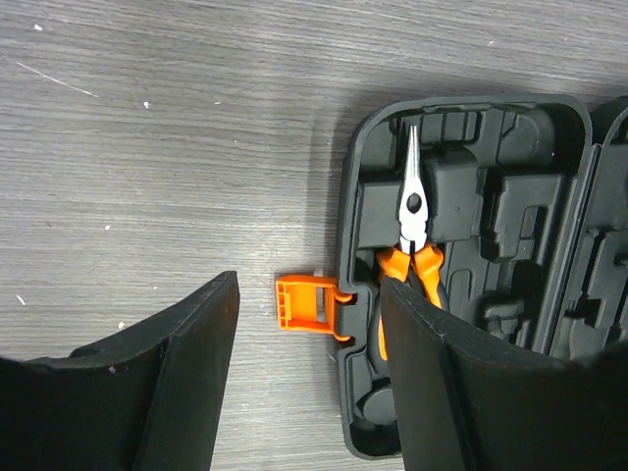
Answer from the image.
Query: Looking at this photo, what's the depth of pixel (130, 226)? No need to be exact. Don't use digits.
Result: Twenty-two centimetres
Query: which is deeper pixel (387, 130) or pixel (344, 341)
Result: Pixel (344, 341)
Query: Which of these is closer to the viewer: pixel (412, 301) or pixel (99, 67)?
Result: Pixel (412, 301)
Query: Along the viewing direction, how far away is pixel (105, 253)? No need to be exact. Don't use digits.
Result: Twenty-two centimetres
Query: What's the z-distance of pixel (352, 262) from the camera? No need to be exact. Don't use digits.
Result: Twenty-two centimetres
